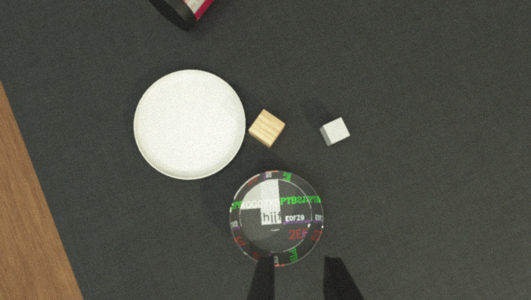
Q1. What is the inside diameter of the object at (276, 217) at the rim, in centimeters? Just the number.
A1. 10.6

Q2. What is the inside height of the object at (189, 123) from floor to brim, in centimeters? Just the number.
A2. 0.8

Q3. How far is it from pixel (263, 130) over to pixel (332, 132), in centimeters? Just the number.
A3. 8.3

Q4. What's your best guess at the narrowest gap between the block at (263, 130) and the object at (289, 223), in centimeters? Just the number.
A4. 3.1

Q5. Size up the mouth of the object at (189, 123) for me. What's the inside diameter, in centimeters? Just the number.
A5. 13.7

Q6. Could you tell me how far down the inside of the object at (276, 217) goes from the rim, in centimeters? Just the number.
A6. 2.5

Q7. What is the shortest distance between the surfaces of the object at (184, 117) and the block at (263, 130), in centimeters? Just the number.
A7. 0.6

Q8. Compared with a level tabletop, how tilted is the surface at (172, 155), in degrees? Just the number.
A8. 0

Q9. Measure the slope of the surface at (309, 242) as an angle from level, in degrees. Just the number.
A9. 70

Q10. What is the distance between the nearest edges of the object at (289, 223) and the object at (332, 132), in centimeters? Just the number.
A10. 5.6

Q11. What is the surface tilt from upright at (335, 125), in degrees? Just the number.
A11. 90

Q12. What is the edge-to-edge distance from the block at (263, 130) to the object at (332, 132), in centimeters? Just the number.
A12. 4.7

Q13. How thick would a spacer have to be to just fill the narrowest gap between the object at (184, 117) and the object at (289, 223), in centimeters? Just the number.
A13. 3.6

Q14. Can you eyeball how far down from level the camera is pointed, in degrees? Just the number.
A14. 84

